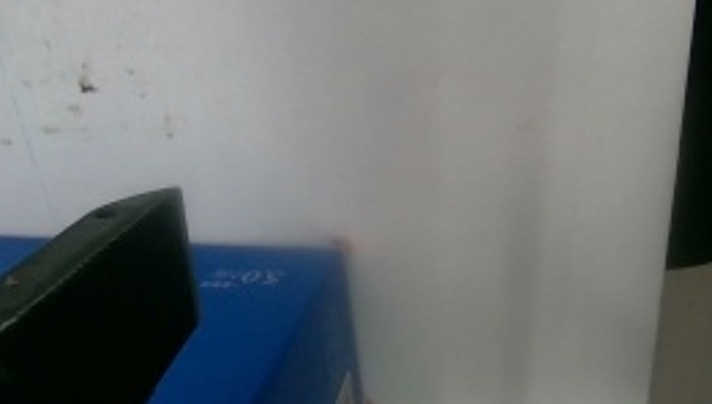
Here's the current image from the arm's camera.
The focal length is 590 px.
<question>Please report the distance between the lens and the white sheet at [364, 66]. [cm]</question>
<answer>24.6 centimetres</answer>
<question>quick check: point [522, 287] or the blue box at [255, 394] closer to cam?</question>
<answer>the blue box at [255, 394]</answer>
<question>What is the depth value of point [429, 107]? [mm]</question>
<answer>246 millimetres</answer>
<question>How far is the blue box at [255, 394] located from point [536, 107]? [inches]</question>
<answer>5.9 inches</answer>
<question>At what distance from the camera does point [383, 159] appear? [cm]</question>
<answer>26.1 centimetres</answer>
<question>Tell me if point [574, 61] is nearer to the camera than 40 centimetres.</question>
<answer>yes</answer>
